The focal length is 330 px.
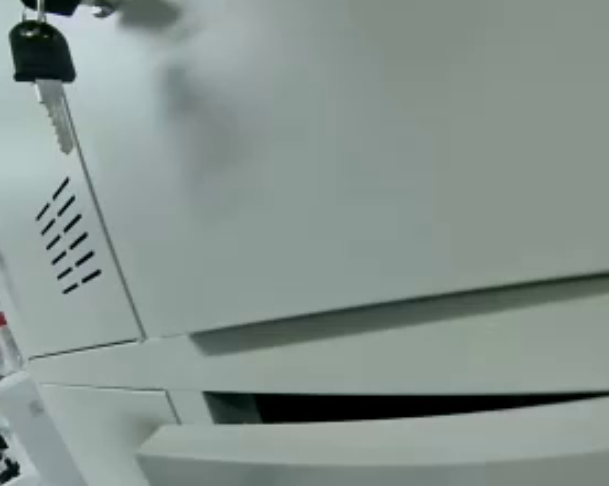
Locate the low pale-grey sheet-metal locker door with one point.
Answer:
[462, 442]

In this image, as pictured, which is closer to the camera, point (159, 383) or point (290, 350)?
point (290, 350)

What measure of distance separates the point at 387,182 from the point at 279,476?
0.295 feet

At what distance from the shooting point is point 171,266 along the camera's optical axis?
0.399 feet

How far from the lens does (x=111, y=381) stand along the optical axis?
18.5 centimetres

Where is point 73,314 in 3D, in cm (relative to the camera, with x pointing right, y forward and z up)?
(-15.7, 19.2, -4.2)

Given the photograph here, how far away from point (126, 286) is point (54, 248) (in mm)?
84

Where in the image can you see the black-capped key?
(43, 47)

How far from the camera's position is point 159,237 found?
12.2 cm

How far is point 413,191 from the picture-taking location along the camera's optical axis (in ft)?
0.275

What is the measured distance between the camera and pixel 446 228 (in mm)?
81

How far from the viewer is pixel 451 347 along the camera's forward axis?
0.088 metres

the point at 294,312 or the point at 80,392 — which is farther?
the point at 80,392

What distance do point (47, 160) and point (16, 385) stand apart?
4.349 ft

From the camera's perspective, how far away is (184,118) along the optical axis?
10.8 centimetres

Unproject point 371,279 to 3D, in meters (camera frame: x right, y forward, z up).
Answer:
(0.018, 0.091, -0.009)

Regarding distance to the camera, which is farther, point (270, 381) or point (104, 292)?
point (104, 292)

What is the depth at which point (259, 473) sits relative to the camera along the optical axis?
88mm

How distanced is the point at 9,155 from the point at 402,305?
27.8 centimetres
